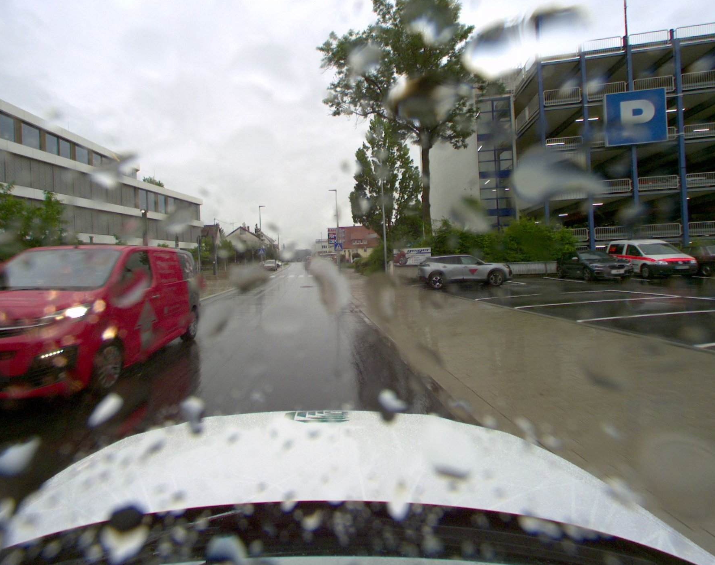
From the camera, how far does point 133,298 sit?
501 cm

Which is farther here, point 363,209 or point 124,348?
point 363,209

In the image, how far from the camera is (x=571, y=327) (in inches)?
322

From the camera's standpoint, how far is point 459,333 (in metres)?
8.09

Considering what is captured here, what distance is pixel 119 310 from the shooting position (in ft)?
15.2

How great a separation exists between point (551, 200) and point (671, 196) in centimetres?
721

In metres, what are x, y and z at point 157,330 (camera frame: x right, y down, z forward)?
(-3.11, 0.73, 5.79)

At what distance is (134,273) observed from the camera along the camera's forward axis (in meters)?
4.82

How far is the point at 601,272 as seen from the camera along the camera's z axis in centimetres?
1922

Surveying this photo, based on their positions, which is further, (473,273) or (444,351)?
(473,273)

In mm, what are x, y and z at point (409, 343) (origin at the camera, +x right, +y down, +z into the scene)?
(896, 1083, 7411)

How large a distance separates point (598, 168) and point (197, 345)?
33289mm

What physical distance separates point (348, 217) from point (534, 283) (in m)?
16.9

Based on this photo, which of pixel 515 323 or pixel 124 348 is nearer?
pixel 124 348

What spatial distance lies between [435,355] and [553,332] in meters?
2.65

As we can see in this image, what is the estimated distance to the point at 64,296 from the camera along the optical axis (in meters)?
4.28

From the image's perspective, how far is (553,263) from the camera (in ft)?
78.6

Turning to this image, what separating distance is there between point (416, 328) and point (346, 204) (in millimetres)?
28268

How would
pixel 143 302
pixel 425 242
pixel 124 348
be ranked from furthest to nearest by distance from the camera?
pixel 425 242 → pixel 143 302 → pixel 124 348

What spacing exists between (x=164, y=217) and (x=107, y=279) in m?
62.2

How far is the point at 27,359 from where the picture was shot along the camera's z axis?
3955mm

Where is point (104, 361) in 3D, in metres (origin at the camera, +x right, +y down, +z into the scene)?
(-2.99, 0.92, 4.36)

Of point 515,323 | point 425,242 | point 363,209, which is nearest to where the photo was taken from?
point 515,323
